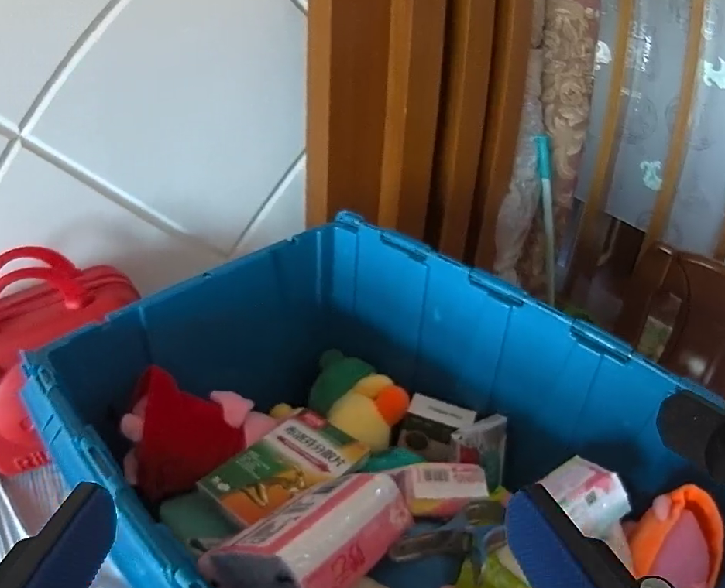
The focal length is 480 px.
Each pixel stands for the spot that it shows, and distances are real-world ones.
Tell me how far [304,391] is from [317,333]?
7.9 centimetres

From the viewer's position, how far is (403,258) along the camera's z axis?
533 millimetres

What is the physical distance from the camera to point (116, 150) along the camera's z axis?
1.974 ft

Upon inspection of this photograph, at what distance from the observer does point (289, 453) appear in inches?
16.37

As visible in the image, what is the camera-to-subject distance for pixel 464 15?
727 millimetres

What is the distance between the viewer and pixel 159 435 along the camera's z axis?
0.38m

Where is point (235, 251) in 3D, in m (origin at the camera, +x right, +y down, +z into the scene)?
(-0.222, -0.078, 0.826)

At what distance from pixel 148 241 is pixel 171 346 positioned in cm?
32.5

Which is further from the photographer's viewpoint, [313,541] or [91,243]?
[91,243]

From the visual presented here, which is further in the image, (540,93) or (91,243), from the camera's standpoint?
(540,93)

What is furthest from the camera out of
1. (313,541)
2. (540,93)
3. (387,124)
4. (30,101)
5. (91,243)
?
(540,93)

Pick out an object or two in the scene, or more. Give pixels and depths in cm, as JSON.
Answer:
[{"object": "medicine box", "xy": [283, 466], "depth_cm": 40.0}, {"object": "blue plastic bin", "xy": [245, 346], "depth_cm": 52.4}, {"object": "pink tissue pack", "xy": [314, 532], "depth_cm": 26.2}]

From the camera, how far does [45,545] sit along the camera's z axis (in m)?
0.07

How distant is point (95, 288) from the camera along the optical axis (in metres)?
0.54

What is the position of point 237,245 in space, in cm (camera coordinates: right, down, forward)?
(-21.8, -8.8, 82.3)

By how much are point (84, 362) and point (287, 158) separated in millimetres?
544

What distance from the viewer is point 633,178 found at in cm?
124.0

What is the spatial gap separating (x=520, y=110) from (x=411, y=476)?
2.837ft
